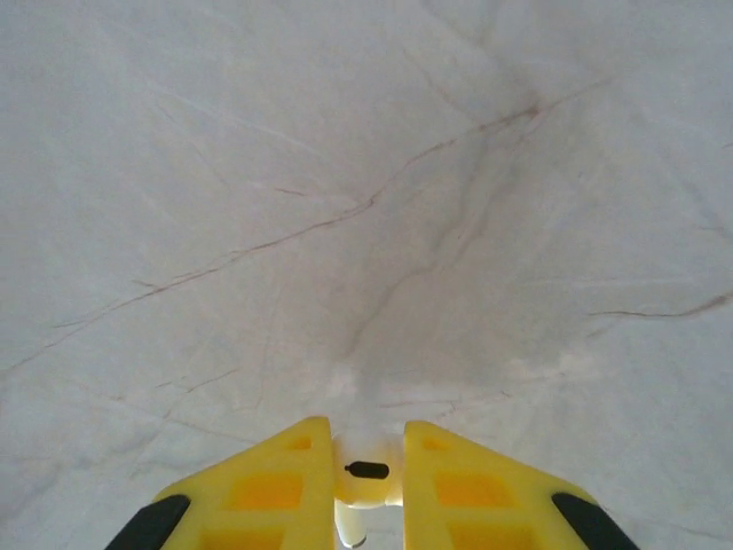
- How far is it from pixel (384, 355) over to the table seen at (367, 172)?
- 4 centimeters.
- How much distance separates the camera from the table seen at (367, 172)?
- 10 centimeters.
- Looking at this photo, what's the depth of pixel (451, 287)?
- 10 centimeters.
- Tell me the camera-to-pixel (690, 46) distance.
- 8 centimeters.
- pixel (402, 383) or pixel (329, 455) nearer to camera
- Pixel (329, 455).
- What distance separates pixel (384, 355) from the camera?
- 11 centimeters.
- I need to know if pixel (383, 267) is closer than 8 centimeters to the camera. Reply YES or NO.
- NO.
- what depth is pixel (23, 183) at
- 11 centimeters.
